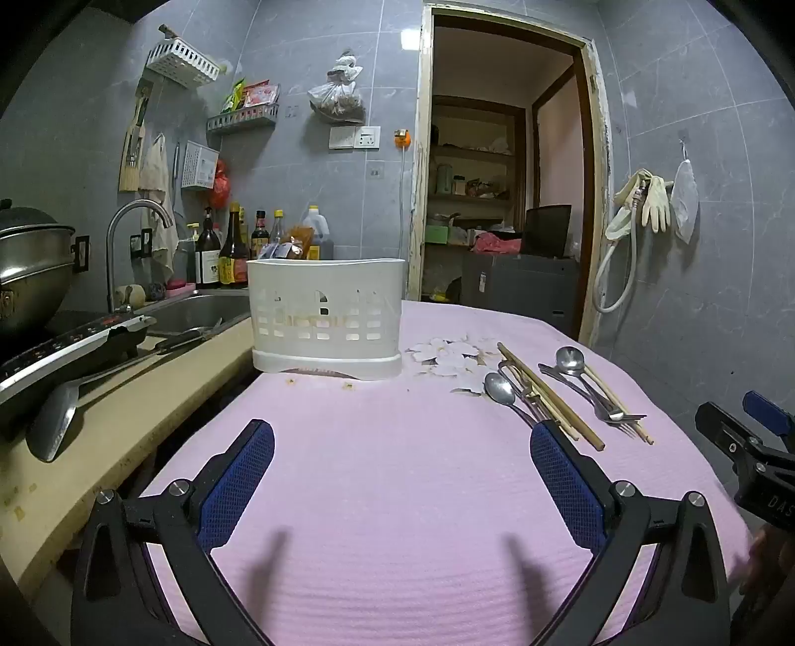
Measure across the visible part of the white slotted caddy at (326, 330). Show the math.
Actual size ≈ 12.0 cm
Edges: (326, 261), (327, 371)
Apparent size = √((327 − 326)² + (371 − 261)²) = 110 px
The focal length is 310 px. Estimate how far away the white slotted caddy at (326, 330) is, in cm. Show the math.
Depth = focal length × actual size / apparent size = 310 × 12.0 / 110 = 33.8 cm
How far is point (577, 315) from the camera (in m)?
1.11
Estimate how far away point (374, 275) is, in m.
0.31
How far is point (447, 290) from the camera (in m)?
2.02
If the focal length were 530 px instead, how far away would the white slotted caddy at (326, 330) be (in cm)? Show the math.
Depth = focal length × actual size / apparent size = 530 × 12.0 / 110 = 57.8 cm
